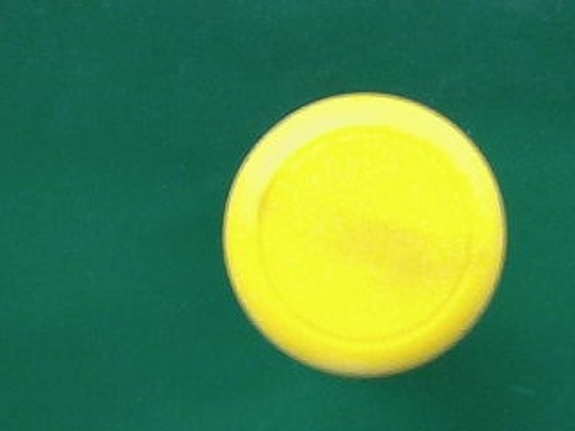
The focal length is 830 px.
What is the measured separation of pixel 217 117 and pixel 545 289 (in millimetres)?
81

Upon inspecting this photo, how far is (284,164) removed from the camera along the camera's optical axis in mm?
139

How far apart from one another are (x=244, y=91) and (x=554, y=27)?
0.221 ft

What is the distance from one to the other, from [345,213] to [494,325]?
60 millimetres

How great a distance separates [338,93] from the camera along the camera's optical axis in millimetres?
180

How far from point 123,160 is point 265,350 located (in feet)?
0.171

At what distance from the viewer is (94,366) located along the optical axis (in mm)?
185

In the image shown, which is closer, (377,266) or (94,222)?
(377,266)

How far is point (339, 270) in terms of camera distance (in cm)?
13.8

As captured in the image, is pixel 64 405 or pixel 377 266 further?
pixel 64 405

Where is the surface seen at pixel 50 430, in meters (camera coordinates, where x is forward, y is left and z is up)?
(0.186, 0.054, -0.049)

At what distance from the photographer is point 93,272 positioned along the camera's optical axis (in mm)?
184

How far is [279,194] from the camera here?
0.456ft

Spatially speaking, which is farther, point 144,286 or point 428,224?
point 144,286

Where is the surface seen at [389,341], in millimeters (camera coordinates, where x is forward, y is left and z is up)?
(138, -17, -21)

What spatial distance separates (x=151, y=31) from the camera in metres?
0.182

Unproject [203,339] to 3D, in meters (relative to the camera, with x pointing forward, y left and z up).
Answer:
(0.184, 0.019, -0.028)

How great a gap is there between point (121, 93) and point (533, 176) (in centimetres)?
9.1

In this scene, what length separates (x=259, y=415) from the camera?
184 mm

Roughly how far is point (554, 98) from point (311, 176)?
2.68 inches

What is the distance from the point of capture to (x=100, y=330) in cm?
18.5
